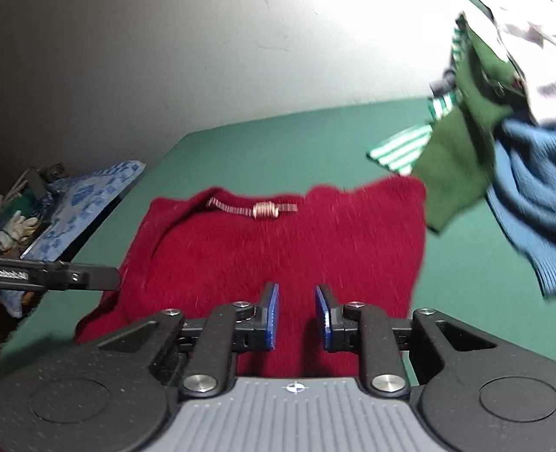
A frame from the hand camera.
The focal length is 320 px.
Question: What is the distance between point x=115, y=200 and point x=344, y=154, measured point to point in cm? No need to be exact. Number only.
Answer: 61

Question: How far does point x=438, y=67 lie from the point of view of this shot in cm? No need to be exact. Number only.
Answer: 44

Question: What's the distance between point x=227, y=144 and point x=387, y=382 in cm? No need to be exact. Number only.
Answer: 55

Question: Which one's nearer, point x=227, y=144 or point x=115, y=200?
Answer: point x=227, y=144

Question: For point x=104, y=222 and point x=387, y=382, how much farther from the camera is the first in cm? No need to be exact. Number only.
Answer: 44

